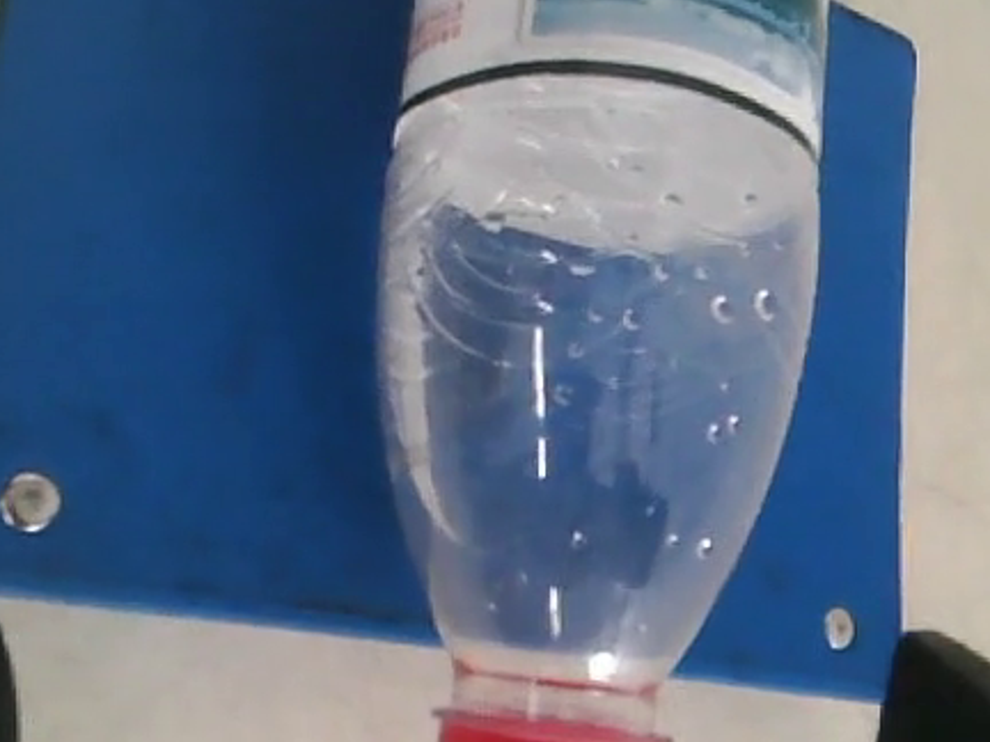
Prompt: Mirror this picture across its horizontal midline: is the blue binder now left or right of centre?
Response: left

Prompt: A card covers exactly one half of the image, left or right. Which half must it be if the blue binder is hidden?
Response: left

